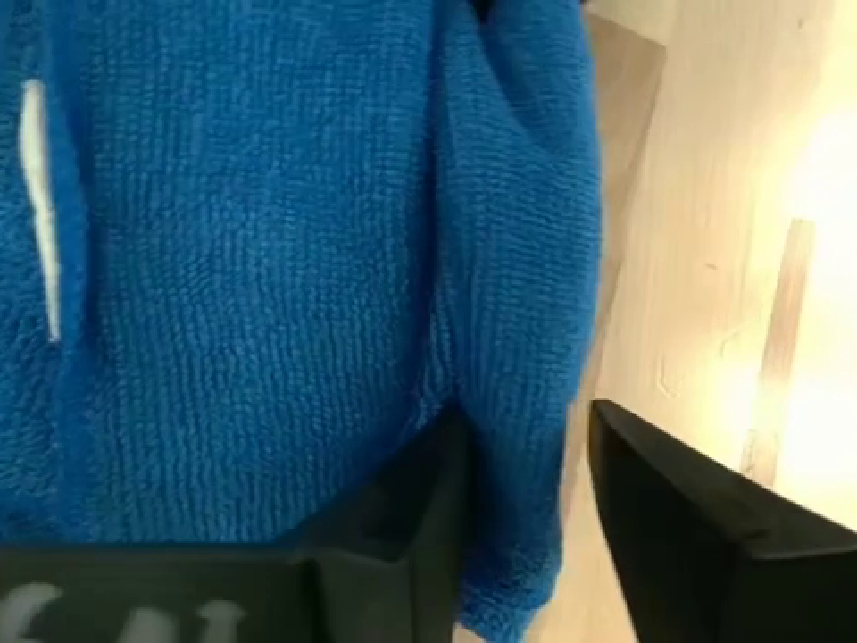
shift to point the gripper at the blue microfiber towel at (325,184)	3.5 cm to the left, 4.5 cm up
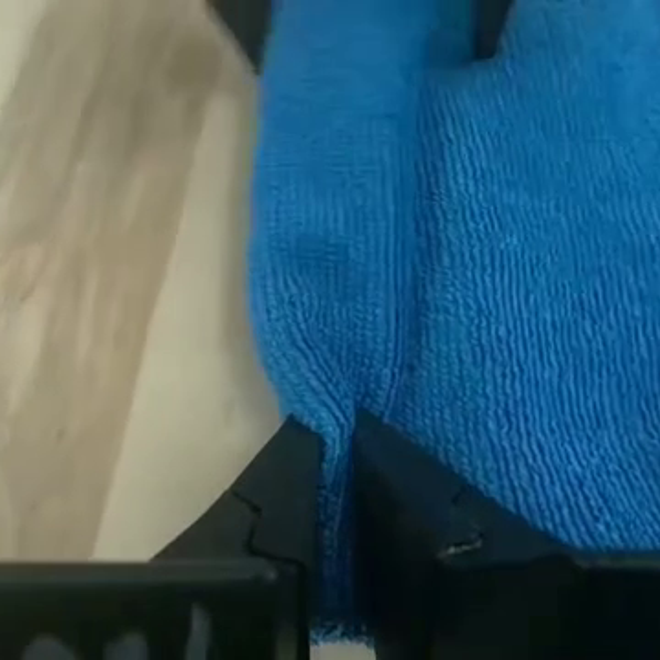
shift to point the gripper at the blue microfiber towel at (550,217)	4.2 cm to the right, 3.8 cm up
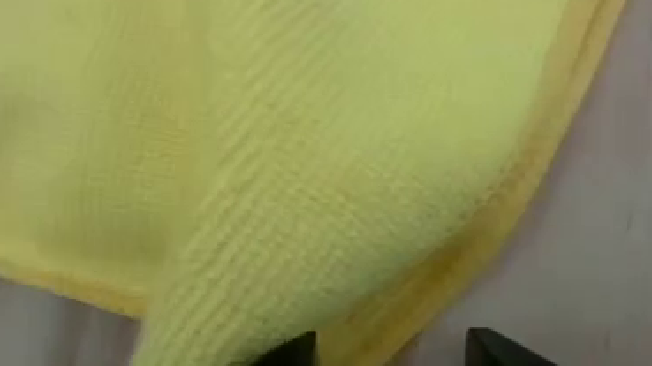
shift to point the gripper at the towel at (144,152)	5.2 cm to the left, 3.4 cm up
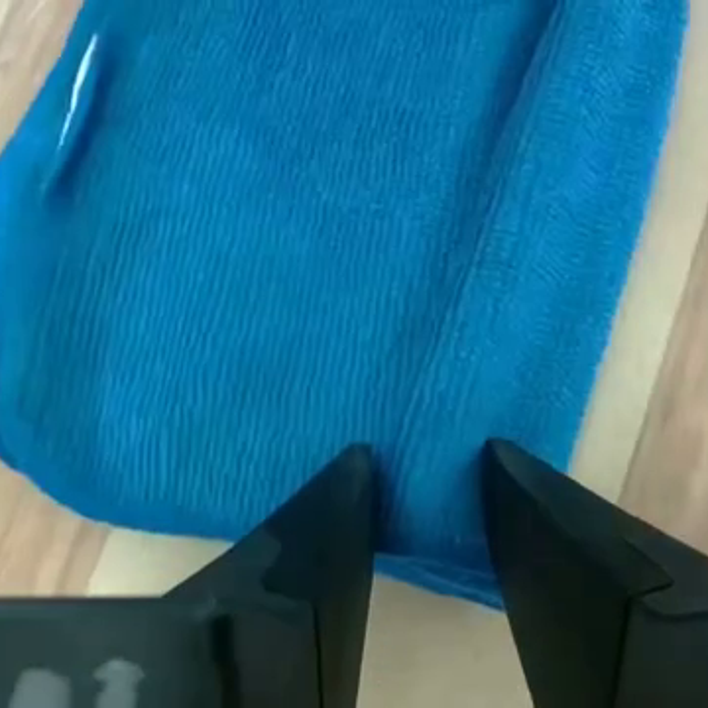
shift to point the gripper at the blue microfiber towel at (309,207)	2.1 cm to the left, 4.1 cm up
